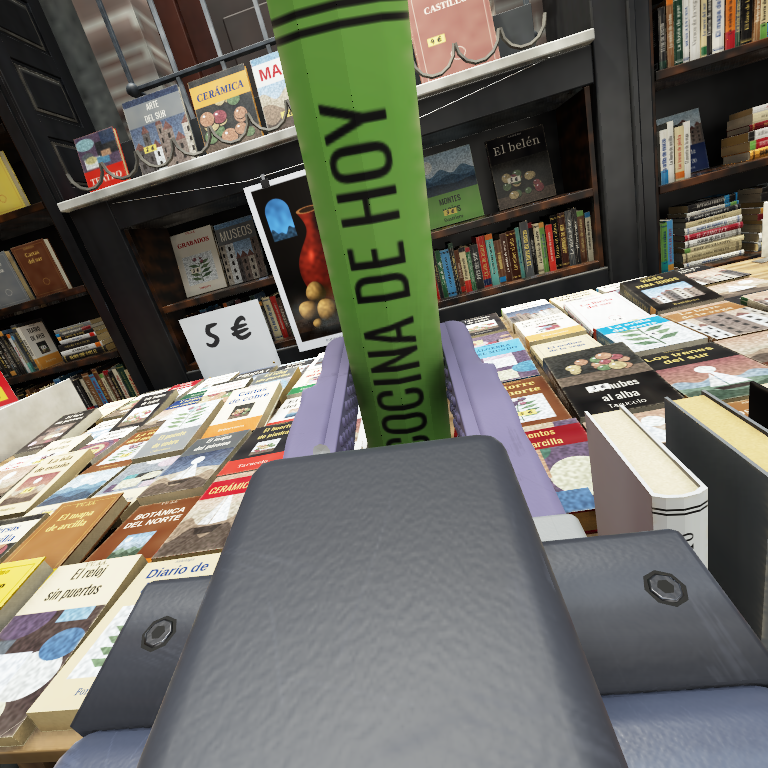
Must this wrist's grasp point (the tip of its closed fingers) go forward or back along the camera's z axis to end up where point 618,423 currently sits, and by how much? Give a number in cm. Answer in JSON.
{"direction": "forward", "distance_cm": 17.3}

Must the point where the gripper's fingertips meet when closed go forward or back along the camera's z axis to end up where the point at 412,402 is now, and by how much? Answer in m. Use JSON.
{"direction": "back", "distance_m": 0.026}

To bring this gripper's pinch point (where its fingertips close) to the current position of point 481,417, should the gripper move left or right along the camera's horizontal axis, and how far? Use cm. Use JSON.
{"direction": "right", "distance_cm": 1.9}

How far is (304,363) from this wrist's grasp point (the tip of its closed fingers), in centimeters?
129.6

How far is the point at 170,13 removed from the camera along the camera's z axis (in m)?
1.980

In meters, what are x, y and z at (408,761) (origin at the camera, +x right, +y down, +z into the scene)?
(0.001, 0.022, 0.025)

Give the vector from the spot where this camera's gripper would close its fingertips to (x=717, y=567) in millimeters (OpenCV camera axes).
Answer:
(253, 157, 158)

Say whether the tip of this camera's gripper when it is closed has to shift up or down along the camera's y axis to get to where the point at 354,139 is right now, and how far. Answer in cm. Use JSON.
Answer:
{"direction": "up", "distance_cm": 4.6}

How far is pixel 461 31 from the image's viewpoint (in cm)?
156.5

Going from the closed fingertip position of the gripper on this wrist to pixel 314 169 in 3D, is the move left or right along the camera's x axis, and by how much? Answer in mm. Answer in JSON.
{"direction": "left", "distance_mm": 24}

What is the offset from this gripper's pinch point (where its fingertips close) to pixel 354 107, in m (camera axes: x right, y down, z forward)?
(-0.012, -0.051, -0.069)

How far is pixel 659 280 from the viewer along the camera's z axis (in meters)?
1.079

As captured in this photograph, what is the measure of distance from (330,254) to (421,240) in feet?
0.086

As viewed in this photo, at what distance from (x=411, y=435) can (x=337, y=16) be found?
0.378 ft

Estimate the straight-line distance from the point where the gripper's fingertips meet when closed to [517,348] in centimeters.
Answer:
84.7

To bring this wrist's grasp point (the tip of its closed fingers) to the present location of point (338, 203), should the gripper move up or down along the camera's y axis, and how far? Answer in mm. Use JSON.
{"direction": "up", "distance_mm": 33}

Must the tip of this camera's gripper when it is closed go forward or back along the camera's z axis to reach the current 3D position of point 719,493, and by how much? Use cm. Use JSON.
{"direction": "forward", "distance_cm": 13.3}

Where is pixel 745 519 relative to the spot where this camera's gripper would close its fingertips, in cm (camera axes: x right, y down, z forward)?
(23.3, 10.4, 10.9)

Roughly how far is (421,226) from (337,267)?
0.086 ft

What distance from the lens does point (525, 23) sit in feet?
5.148
